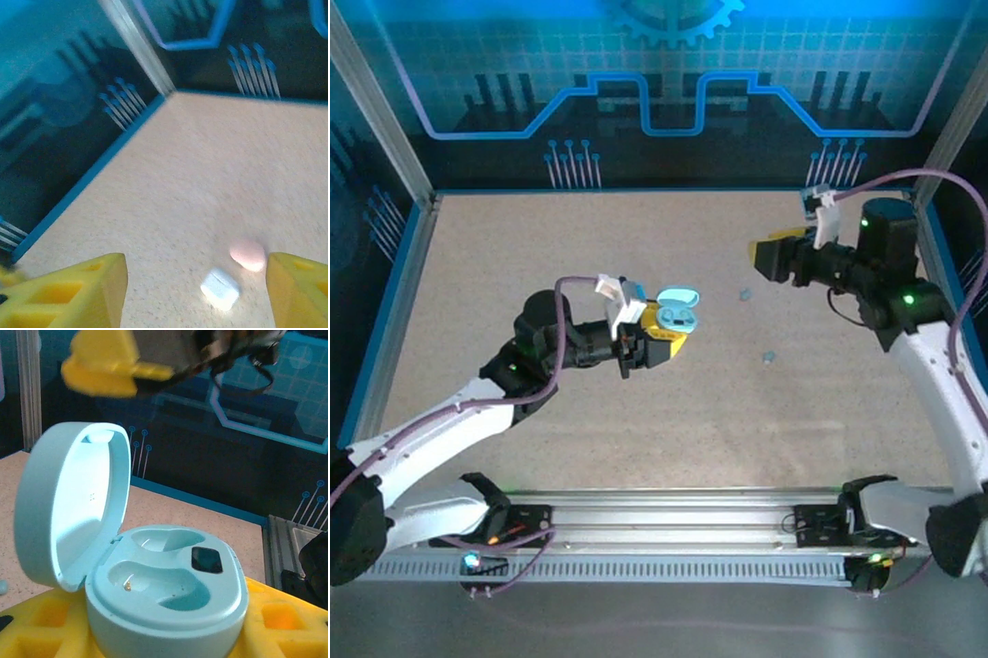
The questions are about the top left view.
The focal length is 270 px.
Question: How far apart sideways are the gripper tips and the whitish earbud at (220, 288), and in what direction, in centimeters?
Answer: Right 3.9 cm

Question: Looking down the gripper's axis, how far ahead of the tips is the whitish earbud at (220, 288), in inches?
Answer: Approx. 8.1 in

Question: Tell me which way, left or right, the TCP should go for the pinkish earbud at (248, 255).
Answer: Right

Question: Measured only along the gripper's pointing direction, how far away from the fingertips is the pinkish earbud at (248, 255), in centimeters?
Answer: Approx. 23.5 cm

